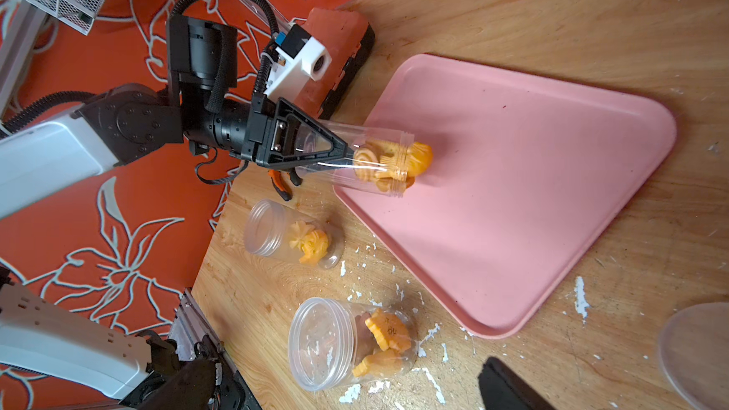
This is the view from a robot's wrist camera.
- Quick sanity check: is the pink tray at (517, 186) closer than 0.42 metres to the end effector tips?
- Yes.
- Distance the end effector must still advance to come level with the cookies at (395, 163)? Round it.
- 22 centimetres.
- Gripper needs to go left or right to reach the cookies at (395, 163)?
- Right, as far as I can tell.
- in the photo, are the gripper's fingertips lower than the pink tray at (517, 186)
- Yes.
